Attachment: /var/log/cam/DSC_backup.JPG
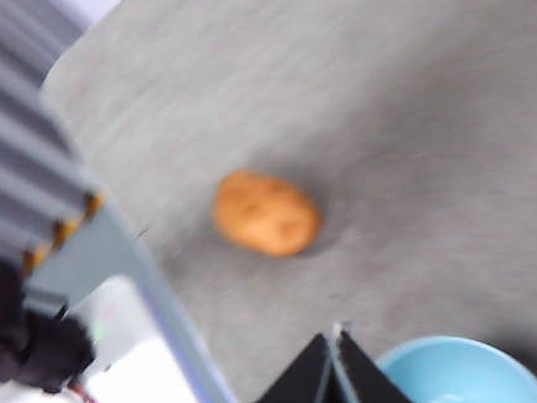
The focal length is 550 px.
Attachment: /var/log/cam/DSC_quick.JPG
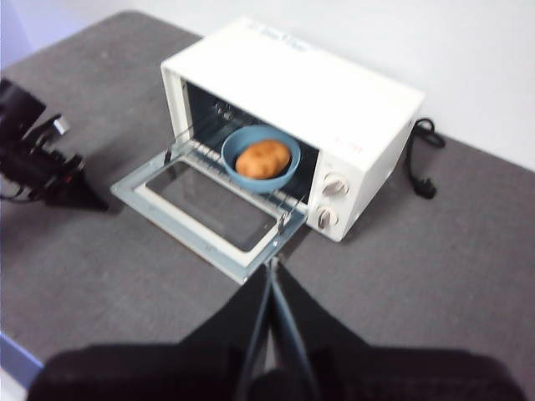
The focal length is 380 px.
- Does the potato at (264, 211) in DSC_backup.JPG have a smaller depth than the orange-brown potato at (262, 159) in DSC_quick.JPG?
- yes
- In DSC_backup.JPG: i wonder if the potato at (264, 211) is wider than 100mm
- no
